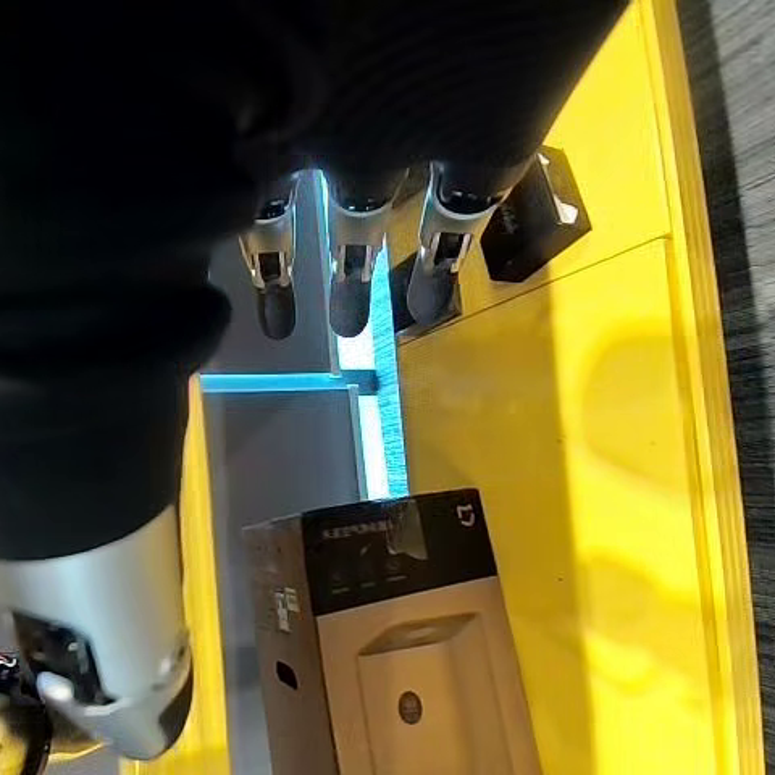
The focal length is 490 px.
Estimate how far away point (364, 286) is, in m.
0.162
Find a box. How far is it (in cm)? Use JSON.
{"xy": [388, 654], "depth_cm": 54.3}
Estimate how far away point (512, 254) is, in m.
0.545
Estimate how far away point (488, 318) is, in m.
0.589
